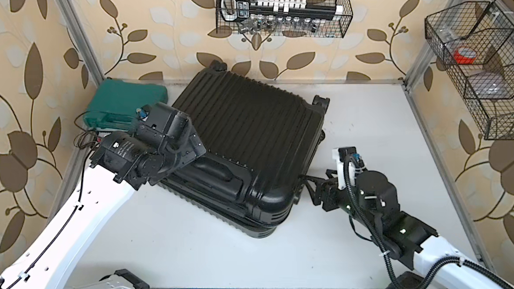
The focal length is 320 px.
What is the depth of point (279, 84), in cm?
126.8
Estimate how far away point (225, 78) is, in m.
0.954
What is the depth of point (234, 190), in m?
0.734
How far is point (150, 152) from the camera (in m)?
0.479
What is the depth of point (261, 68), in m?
1.231
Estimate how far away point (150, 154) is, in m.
0.481
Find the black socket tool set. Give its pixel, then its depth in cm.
(250, 14), 88.6 cm
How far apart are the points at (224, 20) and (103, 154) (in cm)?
58.6
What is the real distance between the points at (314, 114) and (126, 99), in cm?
63.6
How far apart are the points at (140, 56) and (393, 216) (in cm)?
96.1
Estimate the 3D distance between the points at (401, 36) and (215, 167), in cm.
80.7
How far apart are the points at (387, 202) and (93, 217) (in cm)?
49.6
